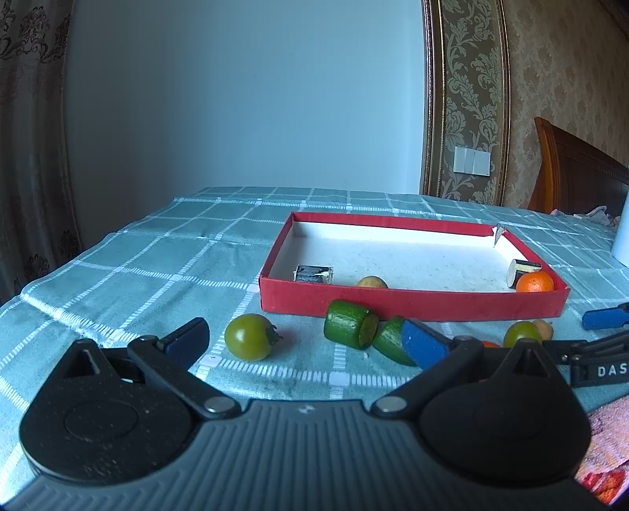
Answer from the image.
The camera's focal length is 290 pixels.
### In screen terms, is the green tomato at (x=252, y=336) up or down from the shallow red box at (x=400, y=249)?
Down.

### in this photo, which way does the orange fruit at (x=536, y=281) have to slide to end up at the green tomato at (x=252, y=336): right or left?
Left.

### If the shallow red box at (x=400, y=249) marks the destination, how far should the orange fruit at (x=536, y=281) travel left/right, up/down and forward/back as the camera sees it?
105 millimetres left, 31 millimetres up and 142 millimetres forward.

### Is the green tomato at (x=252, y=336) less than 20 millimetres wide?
No.

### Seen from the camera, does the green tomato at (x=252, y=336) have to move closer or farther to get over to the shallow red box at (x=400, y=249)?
Farther.

